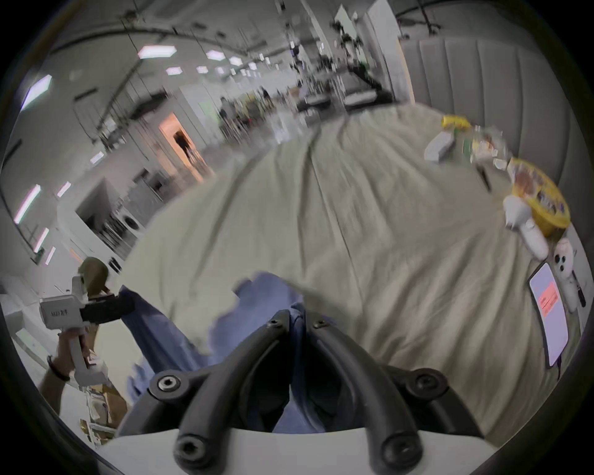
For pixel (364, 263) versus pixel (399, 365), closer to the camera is pixel (399, 365).
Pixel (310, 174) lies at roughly 0.459 meters from the camera.
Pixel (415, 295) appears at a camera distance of 0.186 meters.
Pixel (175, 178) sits 5.766 meters from the camera.
